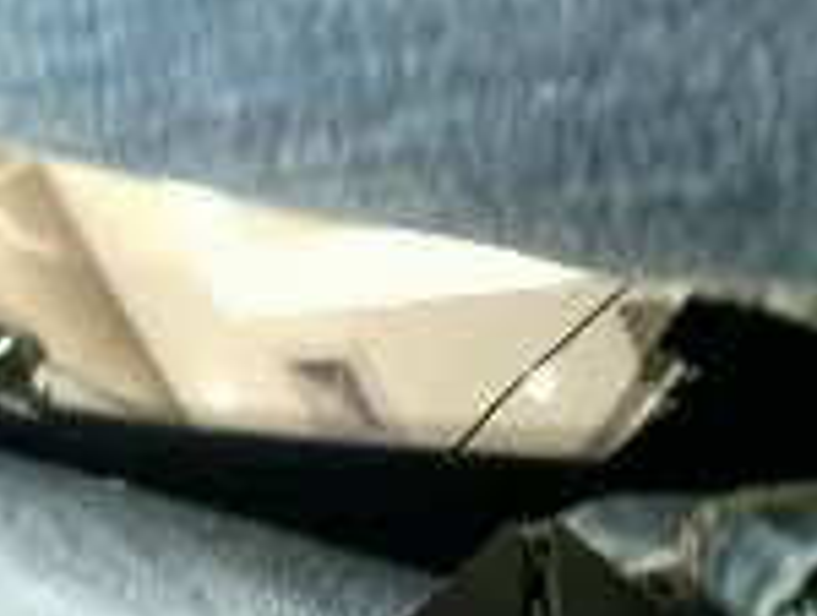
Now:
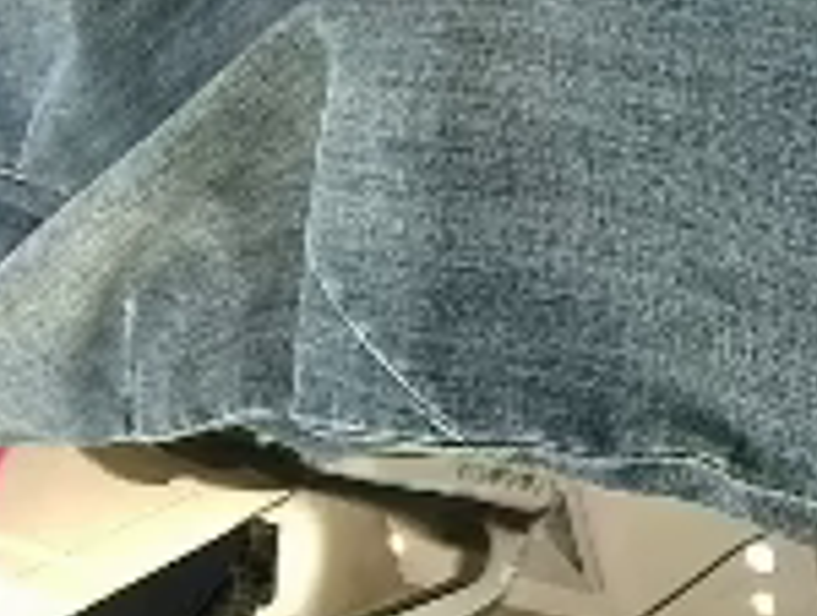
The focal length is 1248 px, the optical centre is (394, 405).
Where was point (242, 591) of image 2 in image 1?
on the gripper
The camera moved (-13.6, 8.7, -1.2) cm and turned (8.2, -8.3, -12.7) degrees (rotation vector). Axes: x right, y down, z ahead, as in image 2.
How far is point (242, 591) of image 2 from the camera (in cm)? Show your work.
Match in image 1: it moves with the camera, so can't triangulate
Estimated depth ≈ 15.2 cm
